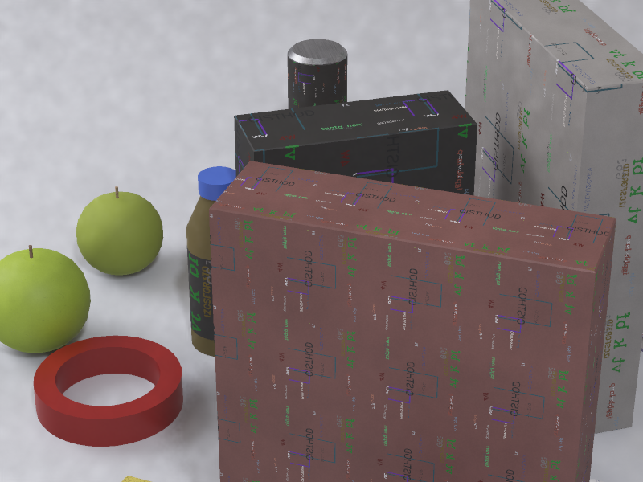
Prompt: Need depth of point (188,365) from the camera. Tell me briefly.
Response: It's 4.0 feet away.

Prompt: Can you tell how far point (546,56) is from the camera? Tell me briefly.
Response: It's about 3.4 feet away.

Prompt: Would you say point (192,313) sits under 8 feet away from the camera?
Response: yes

Prompt: Which is closest to the camera between point (229,379) and point (48,94)? Tell me briefly.
Response: Point (229,379) is closest.

